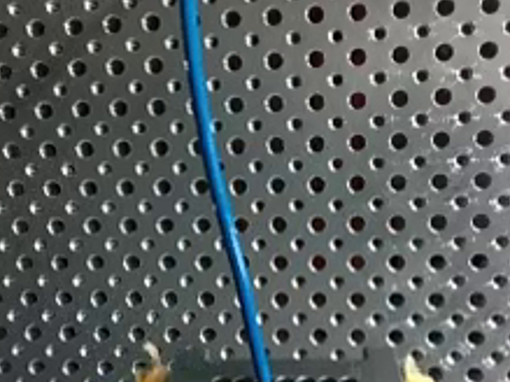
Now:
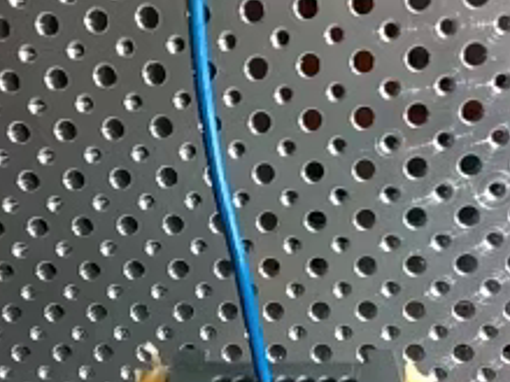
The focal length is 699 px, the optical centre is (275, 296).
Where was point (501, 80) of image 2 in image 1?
[458, 278]
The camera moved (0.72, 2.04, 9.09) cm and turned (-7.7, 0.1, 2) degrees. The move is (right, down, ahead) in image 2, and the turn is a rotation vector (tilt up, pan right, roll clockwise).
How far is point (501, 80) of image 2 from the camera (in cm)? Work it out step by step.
Match in image 1: (458, 278)
Lens distortion: small
Without the rotation = (458, 278) rotated by (7.7, -0.1, -2) degrees = (457, 177)
Shift in y = 177 − 80 = 97 px
Pixels from centre = 177 − 296 = -119 px
Depth = (focal length × move down − pixels from centre × move ahead) / shift = (699 × 2.04 − (-119) × 9.09) / 97 = (1425.96 − (-1081.71)) / 97 = 2507.67 / 97 = 25.9 cm
